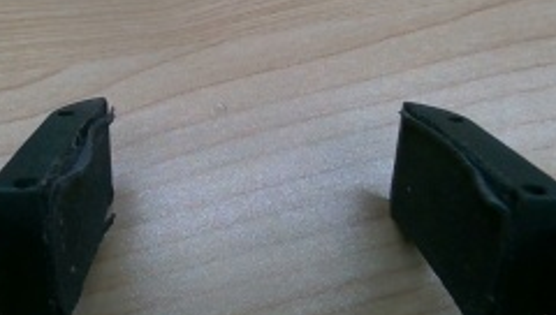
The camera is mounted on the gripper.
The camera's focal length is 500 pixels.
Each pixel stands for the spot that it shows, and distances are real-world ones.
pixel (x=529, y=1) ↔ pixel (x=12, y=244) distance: 149 mm
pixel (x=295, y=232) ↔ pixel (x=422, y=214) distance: 28 mm
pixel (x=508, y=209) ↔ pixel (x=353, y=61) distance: 70 mm
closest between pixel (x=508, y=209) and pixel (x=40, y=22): pixel (x=508, y=209)
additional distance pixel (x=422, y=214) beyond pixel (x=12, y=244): 26 mm
